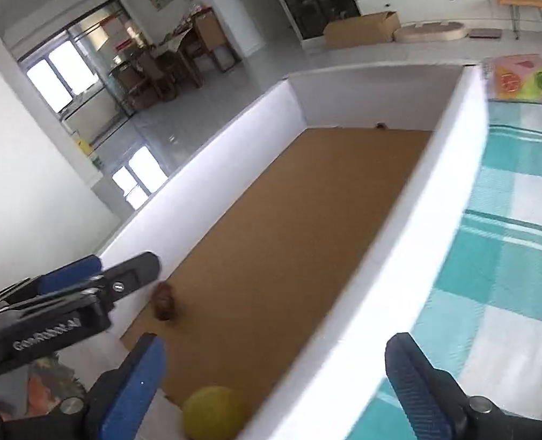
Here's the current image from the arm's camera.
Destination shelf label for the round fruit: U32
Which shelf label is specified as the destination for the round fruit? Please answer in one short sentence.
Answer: The specified shelf label is U32.
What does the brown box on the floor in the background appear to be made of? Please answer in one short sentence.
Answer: It appears to be made of cardboard.
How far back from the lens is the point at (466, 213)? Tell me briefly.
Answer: It's about 27.4 centimeters away.
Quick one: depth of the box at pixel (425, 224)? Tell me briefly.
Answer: Its depth is about 18.8 centimeters.
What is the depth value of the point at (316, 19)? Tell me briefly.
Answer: Looks like 286.1 centimeters.
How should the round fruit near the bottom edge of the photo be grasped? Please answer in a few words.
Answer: Gently, to avoid bruising it.
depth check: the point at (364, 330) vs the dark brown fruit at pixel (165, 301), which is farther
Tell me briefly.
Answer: I think the dark brown fruit at pixel (165, 301).
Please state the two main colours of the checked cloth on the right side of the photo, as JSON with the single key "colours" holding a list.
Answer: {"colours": ["teal", "white"]}
